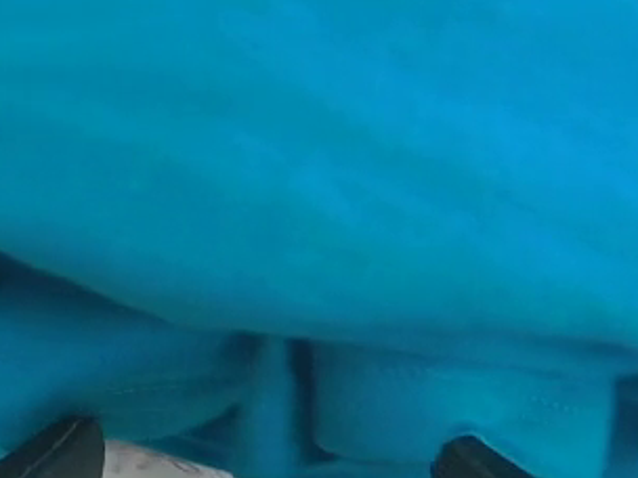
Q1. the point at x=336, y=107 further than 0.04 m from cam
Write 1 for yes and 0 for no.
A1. 1

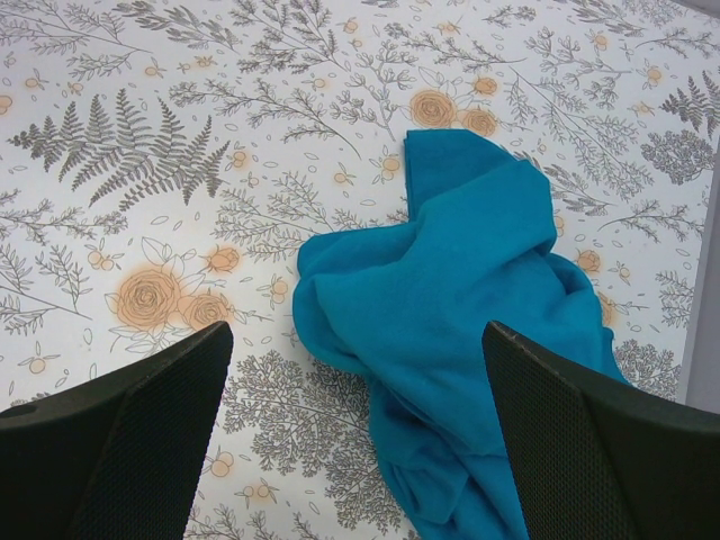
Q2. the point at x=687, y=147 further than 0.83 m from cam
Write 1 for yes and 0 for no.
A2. 0

